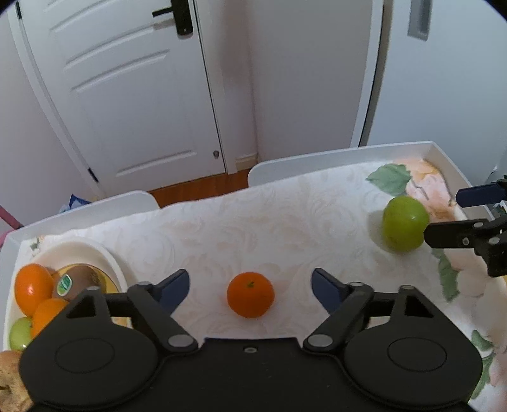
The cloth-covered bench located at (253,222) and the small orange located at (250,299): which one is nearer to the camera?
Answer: The small orange.
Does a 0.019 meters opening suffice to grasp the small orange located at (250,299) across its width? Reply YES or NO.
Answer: NO.
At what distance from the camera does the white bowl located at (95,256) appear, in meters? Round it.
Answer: 0.20 meters.
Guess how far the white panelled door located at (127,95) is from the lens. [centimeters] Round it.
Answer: 85 centimeters.
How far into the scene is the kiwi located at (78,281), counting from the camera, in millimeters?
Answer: 165 millimeters.
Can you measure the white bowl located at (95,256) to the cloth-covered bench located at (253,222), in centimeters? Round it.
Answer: 17 centimeters.
